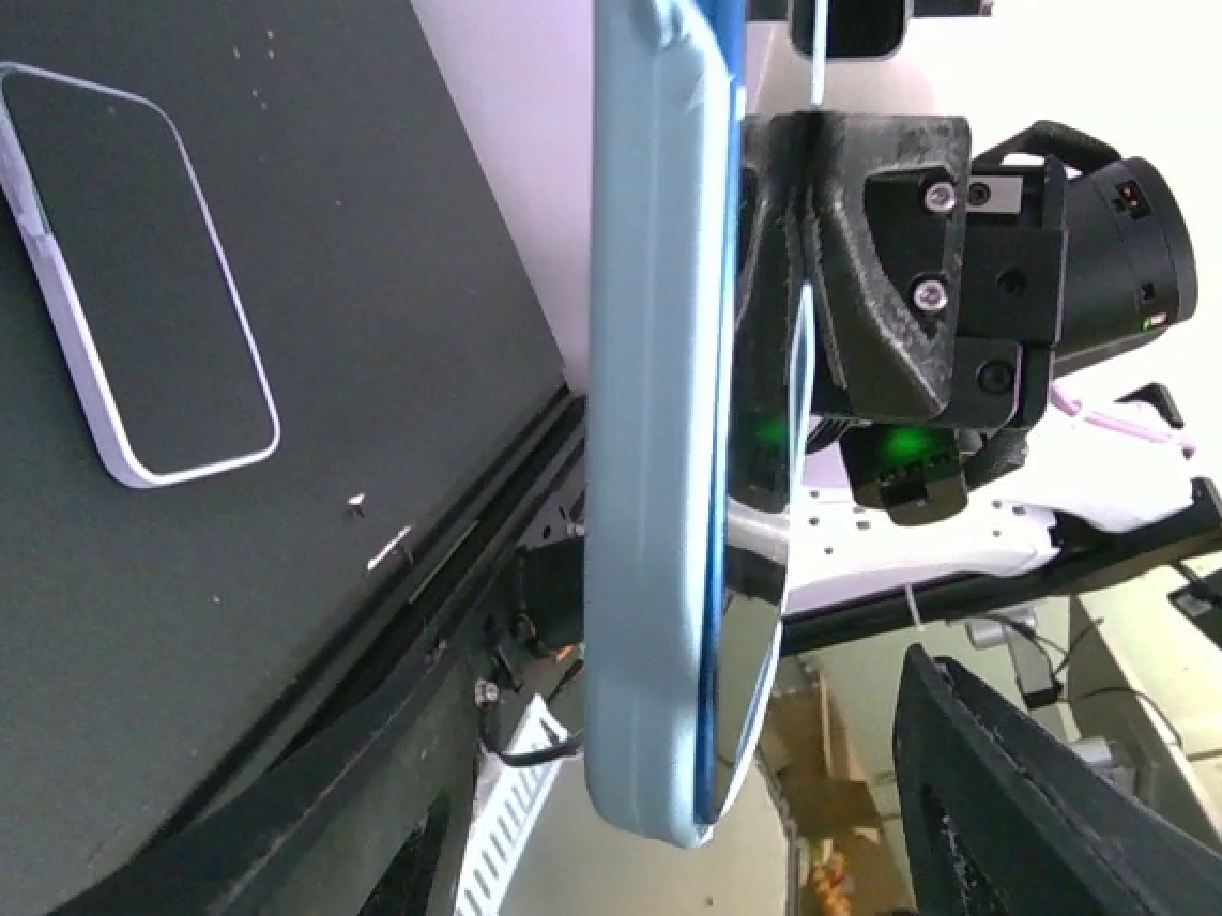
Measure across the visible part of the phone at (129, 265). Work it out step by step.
True size ~ 15.2 cm
Endpoints: (59, 72), (207, 477)
Size in the image = sqrt((207 - 59)**2 + (477 - 72)**2) = 431 px
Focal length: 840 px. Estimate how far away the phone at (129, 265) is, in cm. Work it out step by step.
Depth = focal length * true size / size in the image = 840 * 15.2 / 431 = 29.6 cm
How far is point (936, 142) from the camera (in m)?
0.166
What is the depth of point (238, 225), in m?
0.379
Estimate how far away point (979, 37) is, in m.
0.650
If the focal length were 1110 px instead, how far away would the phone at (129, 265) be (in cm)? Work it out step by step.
Depth = focal length * true size / size in the image = 1110 * 15.2 / 431 = 39.1 cm
